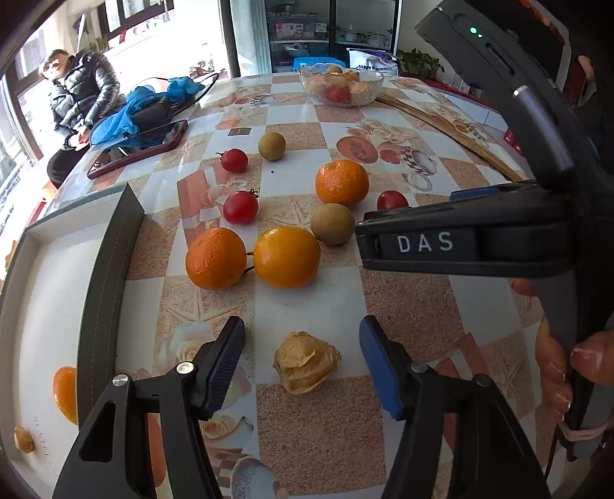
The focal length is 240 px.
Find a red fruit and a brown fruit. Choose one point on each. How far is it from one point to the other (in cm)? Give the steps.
Red fruit: pixel (392, 200), depth ≈ 14.8 cm
Brown fruit: pixel (332, 223), depth ≈ 13.7 cm
Difference across the image ≈ 4.8 cm
Depth difference = 14.8 - 13.7 = 1.1 cm
Straight-line distance = √(difference across the image² + depth difference²) = √(4.8² + 1.1²) = 4.9 cm
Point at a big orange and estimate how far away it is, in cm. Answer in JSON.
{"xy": [342, 181], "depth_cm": 14.5}
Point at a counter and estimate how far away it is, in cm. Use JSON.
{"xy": [403, 307], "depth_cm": 12.9}
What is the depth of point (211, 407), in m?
0.06
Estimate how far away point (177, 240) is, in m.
0.16
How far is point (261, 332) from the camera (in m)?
0.12
